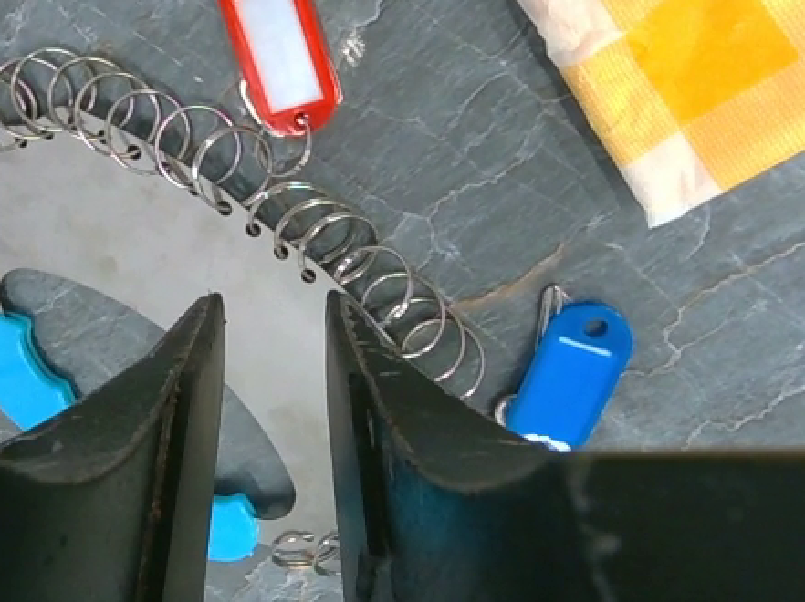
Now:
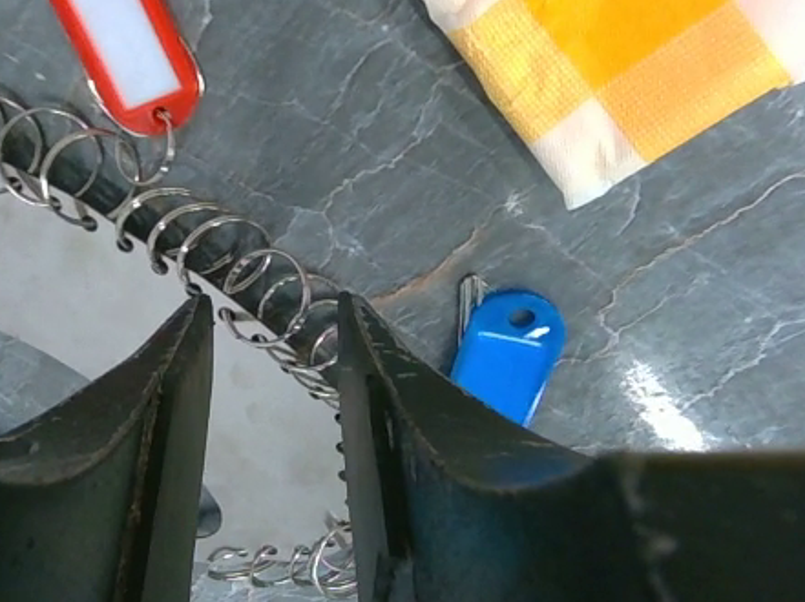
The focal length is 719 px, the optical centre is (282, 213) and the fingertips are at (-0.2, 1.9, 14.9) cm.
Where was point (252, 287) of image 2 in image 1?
[357, 280]
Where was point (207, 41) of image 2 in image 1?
[349, 61]
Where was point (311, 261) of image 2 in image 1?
[411, 262]
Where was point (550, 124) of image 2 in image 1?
[641, 151]
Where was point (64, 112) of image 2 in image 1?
[216, 110]
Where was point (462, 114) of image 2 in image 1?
[561, 141]
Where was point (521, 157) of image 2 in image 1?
[608, 182]
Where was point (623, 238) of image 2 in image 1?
[691, 262]
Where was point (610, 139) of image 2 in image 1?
[691, 168]
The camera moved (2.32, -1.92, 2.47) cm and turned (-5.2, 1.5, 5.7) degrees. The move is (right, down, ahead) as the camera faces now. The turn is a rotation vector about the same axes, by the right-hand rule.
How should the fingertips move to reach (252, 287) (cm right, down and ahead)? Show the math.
In image 1: (357, 280)
Lens distortion: small
With the camera's turn undone = (357, 280) rotated by (5.2, -1.5, -5.7) degrees = (341, 208)
Disparity in x = 341 - 252 = 89 px
Pixels from centre = 341 - 282 = 59 px
Depth = (focal length × move right - pixels from centre × move ahead) / disparity = (719 × 2.32 - 59 × 2.47) / 89 = (1668.08 - 145.73) / 89 = 1522.35 / 89 = 17.1 cm
Right of the camera = (x - centre x) × depth / focal length = (252 - 282) × 17.1 / 719 = -0.7 cm
Down from the camera = (y - centre y) × depth / focal length = (287 - 213) × 17.1 / 719 = 1.8 cm
Offset = (right, down, depth) - fingertips = (-0.7, 1.8, 17.1) - (-0.2, 1.9, 14.9) = (-0.5, -0.1, 2.2) cm
If I closed now, would that point be between the fingertips? maybe
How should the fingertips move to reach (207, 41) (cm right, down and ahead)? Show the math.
In image 1: (349, 61)
Lens distortion: small
With the camera's turn undone = (349, 61) rotated by (5.2, -1.5, -5.7) degrees = (312, -13)
Disparity in x = 312 - 207 = 105 px
Pixels from centre = 312 - 282 = 30 px
Depth = (focal length × move right - pixels from centre × move ahead) / disparity = (719 × 2.32 - 30 × 2.47) / 105 = (1668.08 - 74.1) / 105 = 1593.98 / 105 = 15.2 cm
Right of the camera = (x - centre x) × depth / focal length = (207 - 282) × 15.2 / 719 = -1.6 cm
Down from the camera = (y - centre y) × depth / focal length = (41 - 213) × 15.2 / 719 = -3.6 cm
Offset = (right, down, depth) - fingertips = (-1.6, -3.6, 15.2) - (-0.2, 1.9, 14.9) = (-1.4, -5.5, 0.3) cm
If I closed now, would that point be between the fingertips? no
